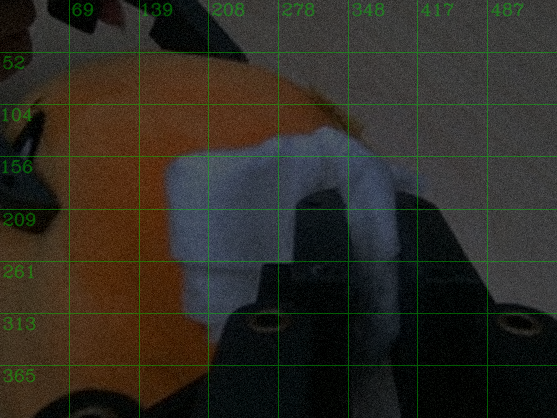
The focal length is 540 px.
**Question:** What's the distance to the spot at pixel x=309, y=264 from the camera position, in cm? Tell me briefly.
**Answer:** It's about 7.5 cm away.

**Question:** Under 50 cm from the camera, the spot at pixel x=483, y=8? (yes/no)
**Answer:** Yes.

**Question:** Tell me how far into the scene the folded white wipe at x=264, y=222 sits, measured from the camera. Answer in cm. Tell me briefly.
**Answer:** Estimated at 9.4 cm.

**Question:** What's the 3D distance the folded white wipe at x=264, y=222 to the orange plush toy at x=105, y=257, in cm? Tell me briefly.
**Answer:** Approximately 3.4 cm.

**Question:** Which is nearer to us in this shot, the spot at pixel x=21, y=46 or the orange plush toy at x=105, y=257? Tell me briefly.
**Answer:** The orange plush toy at x=105, y=257.

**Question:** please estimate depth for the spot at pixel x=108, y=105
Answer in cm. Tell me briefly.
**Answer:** Roughly 12.5 cm.

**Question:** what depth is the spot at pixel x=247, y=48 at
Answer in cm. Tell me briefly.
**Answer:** 31.4 cm or so.

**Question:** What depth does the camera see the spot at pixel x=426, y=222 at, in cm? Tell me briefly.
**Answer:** Approximately 8.7 cm.

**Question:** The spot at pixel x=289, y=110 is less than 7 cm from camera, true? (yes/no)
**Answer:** No.

